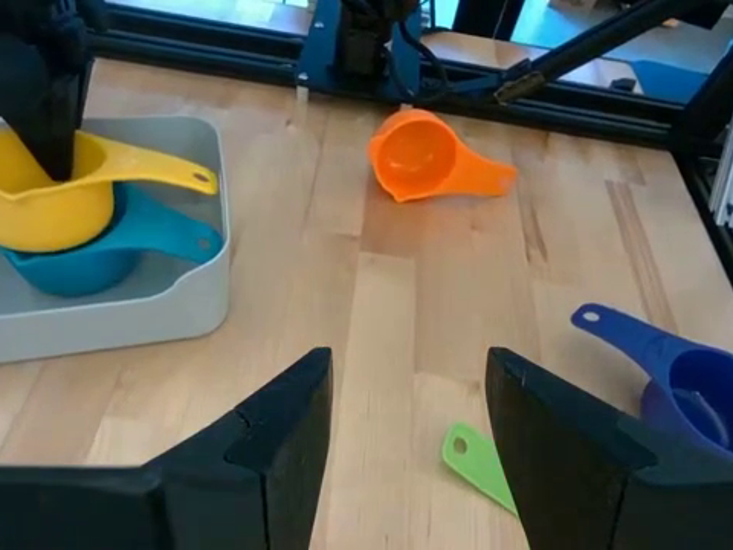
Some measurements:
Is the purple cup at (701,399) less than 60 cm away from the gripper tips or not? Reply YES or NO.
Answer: YES
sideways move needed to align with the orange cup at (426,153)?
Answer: 4.4 cm to the right
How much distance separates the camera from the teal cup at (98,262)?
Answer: about 31.6 cm
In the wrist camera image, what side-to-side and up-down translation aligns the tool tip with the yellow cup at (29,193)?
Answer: 18.9 cm to the left, 1.0 cm up
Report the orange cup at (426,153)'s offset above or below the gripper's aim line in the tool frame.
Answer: 1.3 cm up
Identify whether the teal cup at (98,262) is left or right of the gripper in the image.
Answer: left
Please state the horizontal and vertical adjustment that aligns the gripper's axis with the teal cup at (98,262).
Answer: 18.1 cm to the left, 4.1 cm down
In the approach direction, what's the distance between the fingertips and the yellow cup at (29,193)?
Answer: about 16.5 cm
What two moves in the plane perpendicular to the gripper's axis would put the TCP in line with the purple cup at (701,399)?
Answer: 22.6 cm to the right, 13.9 cm down
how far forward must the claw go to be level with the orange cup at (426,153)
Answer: about 34.4 cm
